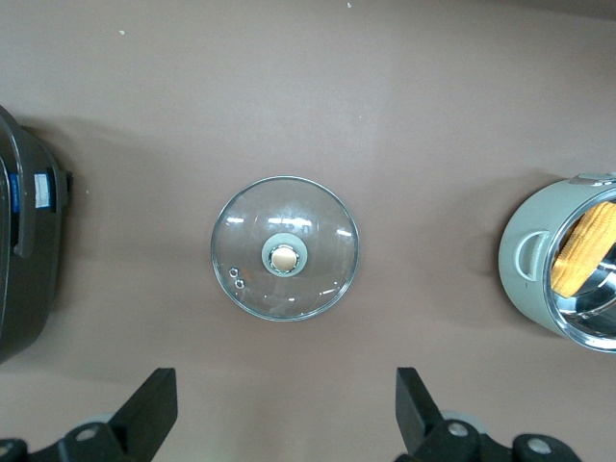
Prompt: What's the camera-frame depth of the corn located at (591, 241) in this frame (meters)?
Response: approximately 0.534m

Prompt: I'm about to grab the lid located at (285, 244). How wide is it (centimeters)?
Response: approximately 23.9cm

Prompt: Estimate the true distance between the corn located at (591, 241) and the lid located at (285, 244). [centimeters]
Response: approximately 44.5cm

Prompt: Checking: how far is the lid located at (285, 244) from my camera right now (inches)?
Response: approximately 22.2in

